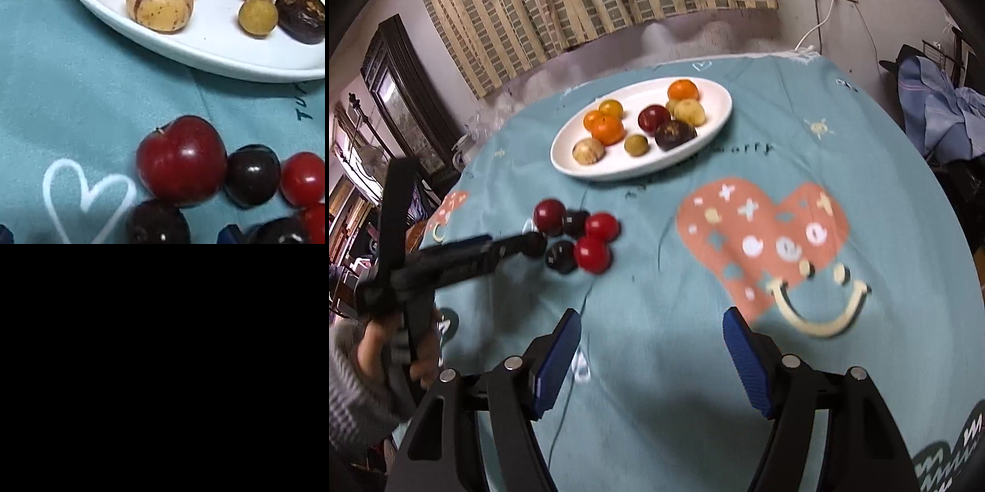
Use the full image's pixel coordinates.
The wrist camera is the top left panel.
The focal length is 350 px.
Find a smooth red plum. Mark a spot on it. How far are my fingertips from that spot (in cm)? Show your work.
Where the fingertips would meet: at (113, 229), depth ≈ 13.1 cm
Smooth red plum: at (181, 161), depth ≈ 13.8 cm
Forward = object depth - fingertip depth = 13.8 - 13.1 = 0.7 cm
Right of the fingertips ≈ 2.7 cm
Down from the fingertips ≈ -2.6 cm
Straight-line distance = sqrt(forward^2 + right^2 + down^2) = sqrt(0.7^2 + 2.7^2 + (-2.6)^2) = 3.8 cm
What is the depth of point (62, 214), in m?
0.153
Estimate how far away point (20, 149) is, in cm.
16.7
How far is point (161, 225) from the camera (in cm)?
13.1
